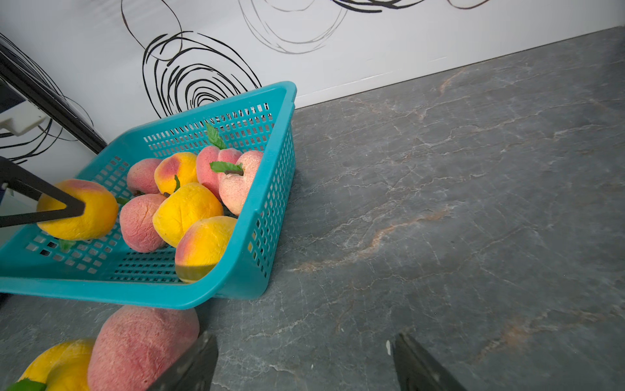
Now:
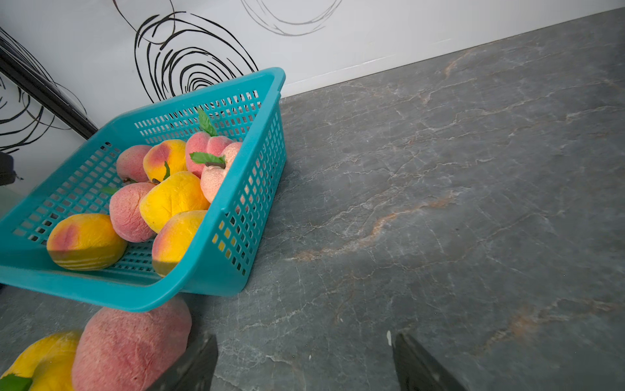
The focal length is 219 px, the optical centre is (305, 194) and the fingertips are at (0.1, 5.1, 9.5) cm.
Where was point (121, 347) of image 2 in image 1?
[133, 351]
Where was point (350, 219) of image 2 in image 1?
[350, 231]
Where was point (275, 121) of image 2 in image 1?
[288, 130]
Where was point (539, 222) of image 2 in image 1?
[529, 235]
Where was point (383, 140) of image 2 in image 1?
[381, 154]
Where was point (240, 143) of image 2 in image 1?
[257, 151]
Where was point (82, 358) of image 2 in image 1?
[98, 359]
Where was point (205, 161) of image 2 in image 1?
[224, 169]
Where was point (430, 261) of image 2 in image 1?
[427, 273]
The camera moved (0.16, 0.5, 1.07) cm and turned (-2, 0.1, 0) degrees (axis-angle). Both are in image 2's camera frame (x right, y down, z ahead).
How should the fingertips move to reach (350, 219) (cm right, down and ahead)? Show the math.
Match in image 1: (350, 231)
Lens distortion: small
Corrected for the turn = (350, 231) rotated by (2, -0.1, 0) degrees = (349, 223)
Shift in y = 223 - 219 = 4 px, too small to triangulate
Depth by eye ~ 23.4 cm
Right of the camera ~ 4.8 cm
Down from the camera ~ 2.5 cm
Offset = (right, down, depth) - fingertips = (4.8, 2.5, 23.4) - (0.1, 5.1, 9.5) = (4.7, -2.6, 13.9) cm
Would closing now pinch that exact spot? no
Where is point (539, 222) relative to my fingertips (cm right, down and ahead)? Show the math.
Match in image 1: (529, 235)
Lens distortion: small
Corrected for the turn = (529, 235) rotated by (2, -0.1, 0) degrees = (527, 227)
Shift in x = 527 - 539 = -12 px
Pixels from centre = 527 - 305 = 222 px
Depth = (focal length * move right - pixels from centre * move ahead) / shift = (219 * 0.16 - 222 * 1.07) / (-12) = (35.04 - 237.54) / (-12) = -202.5 / (-12) = 16.9 cm
Right of the camera ~ 18.1 cm
Down from the camera ~ 2.0 cm
Offset = (right, down, depth) - fingertips = (18.1, 2.0, 16.9) - (0.1, 5.1, 9.5) = (18.0, -3.1, 7.4) cm
Would closing now pinch that exact spot? no
